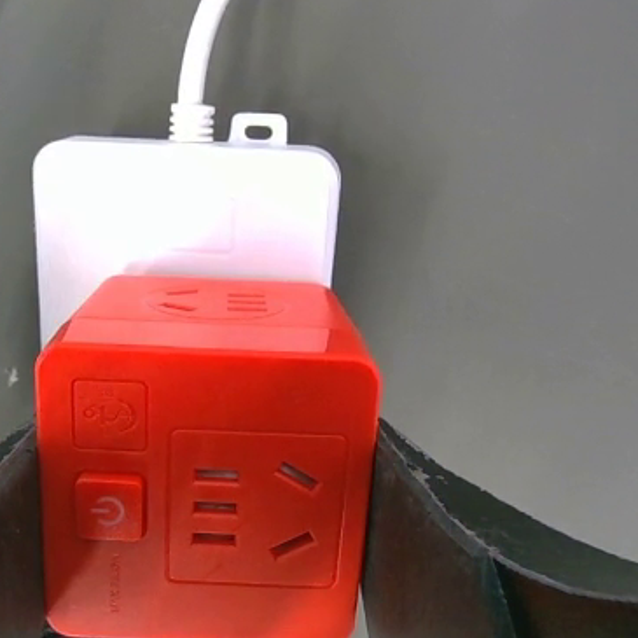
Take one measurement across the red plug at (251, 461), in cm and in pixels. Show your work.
Actual size ≈ 5.8 cm
Opposite edges: (41, 454), (371, 466)
Size in the image = √((371 − 41)² + (466 − 454)²) = 330 px
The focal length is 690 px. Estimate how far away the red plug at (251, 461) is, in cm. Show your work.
Depth = focal length × actual size ÷ size in the image = 690 × 5.8 ÷ 330 = 12.1 cm
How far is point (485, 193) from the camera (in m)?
0.205
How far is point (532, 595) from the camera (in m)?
0.065
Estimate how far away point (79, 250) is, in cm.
17.8
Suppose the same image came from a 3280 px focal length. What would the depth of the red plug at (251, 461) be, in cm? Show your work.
Depth = focal length × actual size ÷ size in the image = 3280 × 5.8 ÷ 330 = 57.6 cm
